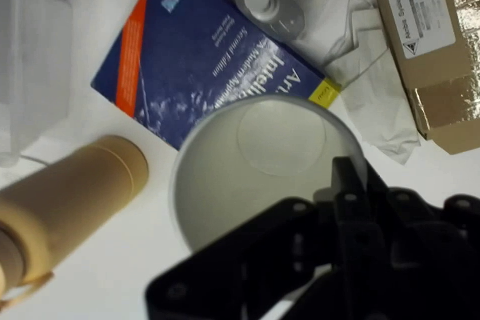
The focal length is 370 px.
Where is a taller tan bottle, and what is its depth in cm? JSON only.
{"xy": [27, 225], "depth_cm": 32.0}
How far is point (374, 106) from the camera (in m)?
0.44
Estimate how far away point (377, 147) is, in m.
0.47
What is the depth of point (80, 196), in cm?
38.1
